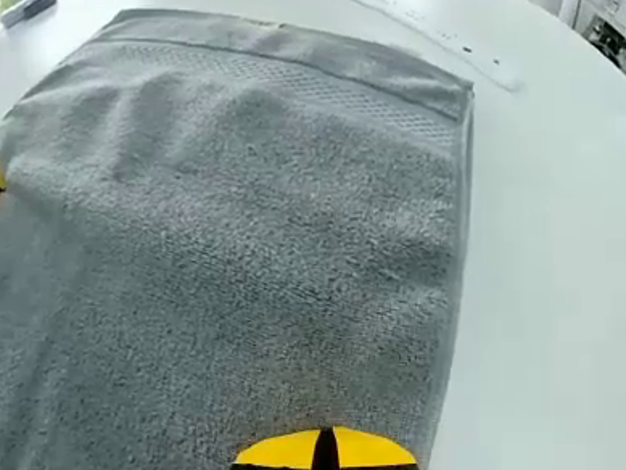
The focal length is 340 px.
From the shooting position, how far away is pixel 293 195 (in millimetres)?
155

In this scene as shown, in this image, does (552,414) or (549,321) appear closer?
(552,414)

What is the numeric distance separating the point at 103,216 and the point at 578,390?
25.7 centimetres

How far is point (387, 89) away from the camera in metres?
0.209

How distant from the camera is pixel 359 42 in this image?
0.802 ft

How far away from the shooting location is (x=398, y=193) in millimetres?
163

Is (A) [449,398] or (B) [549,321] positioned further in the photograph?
(B) [549,321]

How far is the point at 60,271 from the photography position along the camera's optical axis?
0.126 meters

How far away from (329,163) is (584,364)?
0.178m

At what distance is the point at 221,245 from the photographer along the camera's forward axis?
13.9cm

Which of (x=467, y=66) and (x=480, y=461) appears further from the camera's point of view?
(x=467, y=66)

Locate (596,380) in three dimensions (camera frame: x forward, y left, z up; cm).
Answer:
(12.9, -16.0, -7.5)

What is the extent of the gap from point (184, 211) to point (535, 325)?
179 millimetres

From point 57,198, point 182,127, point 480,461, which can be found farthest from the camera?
point 182,127

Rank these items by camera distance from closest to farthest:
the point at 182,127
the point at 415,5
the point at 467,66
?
1. the point at 182,127
2. the point at 467,66
3. the point at 415,5

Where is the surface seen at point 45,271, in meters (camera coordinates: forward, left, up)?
(0.125, 0.126, -0.013)

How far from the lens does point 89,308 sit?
4.72 inches

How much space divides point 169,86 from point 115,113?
0.129 ft

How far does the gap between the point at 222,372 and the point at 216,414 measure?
0.053 ft

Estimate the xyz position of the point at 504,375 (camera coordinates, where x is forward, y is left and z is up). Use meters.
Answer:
(0.128, -0.088, -0.062)

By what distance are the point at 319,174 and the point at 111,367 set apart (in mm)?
126

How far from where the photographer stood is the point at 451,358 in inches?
5.08

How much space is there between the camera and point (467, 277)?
0.488ft
